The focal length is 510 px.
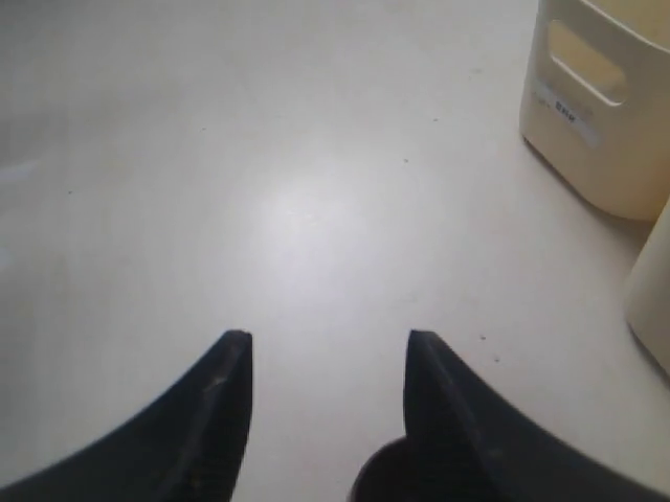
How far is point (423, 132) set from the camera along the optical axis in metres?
0.475

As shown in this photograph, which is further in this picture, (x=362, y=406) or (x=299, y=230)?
(x=299, y=230)

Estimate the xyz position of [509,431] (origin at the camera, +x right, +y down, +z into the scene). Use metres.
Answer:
(0.026, 0.030, 0.078)

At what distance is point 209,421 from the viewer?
3.24 inches

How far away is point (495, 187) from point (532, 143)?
0.181 ft

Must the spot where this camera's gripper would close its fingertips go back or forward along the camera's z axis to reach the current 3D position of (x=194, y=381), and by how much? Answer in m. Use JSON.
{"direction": "back", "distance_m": 0.029}

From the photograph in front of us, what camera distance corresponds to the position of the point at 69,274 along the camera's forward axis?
399mm

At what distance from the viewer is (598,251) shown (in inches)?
14.85

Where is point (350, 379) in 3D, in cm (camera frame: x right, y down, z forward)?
(1.1, 9.5, 32.8)

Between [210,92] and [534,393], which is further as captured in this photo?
[210,92]

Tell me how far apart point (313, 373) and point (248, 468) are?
2.60 inches

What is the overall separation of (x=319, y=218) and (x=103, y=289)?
0.172m

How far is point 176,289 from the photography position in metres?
0.382

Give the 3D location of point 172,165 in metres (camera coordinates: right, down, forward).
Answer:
(-0.147, -0.058, 0.472)

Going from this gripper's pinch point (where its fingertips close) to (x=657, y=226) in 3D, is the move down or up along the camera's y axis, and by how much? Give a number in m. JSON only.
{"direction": "up", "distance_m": 0.034}

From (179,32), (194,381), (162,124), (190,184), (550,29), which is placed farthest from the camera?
(179,32)

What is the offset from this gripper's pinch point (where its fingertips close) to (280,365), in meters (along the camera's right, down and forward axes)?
(-0.034, 0.057, 0.217)

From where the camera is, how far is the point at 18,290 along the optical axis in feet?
1.291

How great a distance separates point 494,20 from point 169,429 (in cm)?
61.3

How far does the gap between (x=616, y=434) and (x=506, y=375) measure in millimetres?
65

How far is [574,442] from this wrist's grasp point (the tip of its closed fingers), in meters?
0.239

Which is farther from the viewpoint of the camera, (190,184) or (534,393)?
(190,184)

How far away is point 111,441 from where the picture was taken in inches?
2.85

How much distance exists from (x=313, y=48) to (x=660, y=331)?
43.6 cm

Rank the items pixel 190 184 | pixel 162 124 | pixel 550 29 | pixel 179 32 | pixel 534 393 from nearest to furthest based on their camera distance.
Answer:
pixel 534 393 → pixel 550 29 → pixel 190 184 → pixel 162 124 → pixel 179 32

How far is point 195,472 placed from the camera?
0.073m

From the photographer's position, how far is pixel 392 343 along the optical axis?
0.341 meters
